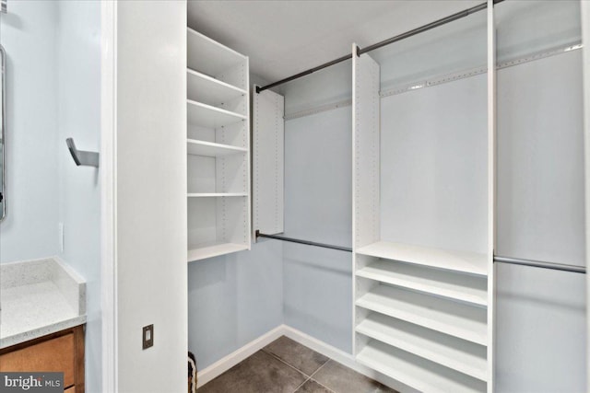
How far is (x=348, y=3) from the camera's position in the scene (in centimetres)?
140

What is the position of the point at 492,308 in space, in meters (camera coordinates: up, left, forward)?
(-0.51, -0.89, 1.16)

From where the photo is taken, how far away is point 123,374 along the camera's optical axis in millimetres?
890

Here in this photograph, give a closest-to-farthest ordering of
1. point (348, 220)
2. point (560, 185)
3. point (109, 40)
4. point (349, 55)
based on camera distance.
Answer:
point (109, 40), point (560, 185), point (349, 55), point (348, 220)

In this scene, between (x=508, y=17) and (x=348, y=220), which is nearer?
(x=508, y=17)

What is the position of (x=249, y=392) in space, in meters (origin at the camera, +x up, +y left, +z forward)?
(-1.38, 0.32, 1.81)

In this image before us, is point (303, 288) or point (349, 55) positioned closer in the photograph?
point (349, 55)

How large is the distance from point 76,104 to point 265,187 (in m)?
1.40

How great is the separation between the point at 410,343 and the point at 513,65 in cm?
162

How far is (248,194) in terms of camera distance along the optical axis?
1.80 metres

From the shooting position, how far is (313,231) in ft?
7.52

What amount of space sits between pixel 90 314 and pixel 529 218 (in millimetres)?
2148

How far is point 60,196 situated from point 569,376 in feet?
9.45

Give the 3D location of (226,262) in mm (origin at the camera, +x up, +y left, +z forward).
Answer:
(-532, 551, 2061)

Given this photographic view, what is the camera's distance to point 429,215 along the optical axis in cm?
168

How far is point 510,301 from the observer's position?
1424mm

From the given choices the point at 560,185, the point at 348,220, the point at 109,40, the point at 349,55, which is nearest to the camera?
the point at 109,40

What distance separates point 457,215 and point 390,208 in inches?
16.2

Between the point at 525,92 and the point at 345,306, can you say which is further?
the point at 345,306

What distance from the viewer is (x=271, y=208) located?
238cm

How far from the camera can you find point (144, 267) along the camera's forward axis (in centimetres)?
93

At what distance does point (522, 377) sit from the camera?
1397 millimetres

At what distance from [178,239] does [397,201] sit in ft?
4.68
